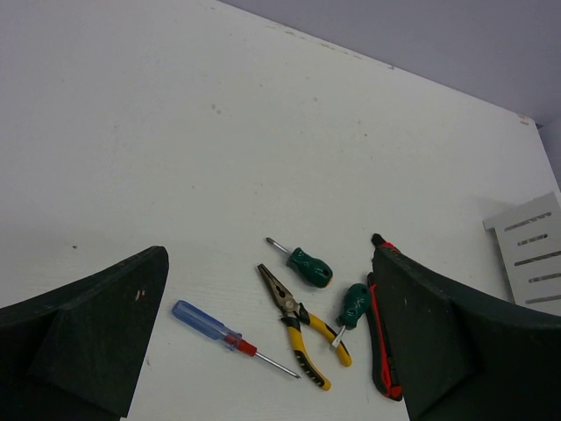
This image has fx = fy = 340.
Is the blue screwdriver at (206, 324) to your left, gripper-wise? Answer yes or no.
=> Yes.
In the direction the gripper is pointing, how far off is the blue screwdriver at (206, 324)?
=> ~2.3 inches.
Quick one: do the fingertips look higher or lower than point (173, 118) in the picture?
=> Lower.
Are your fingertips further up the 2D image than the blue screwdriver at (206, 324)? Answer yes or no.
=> Yes.
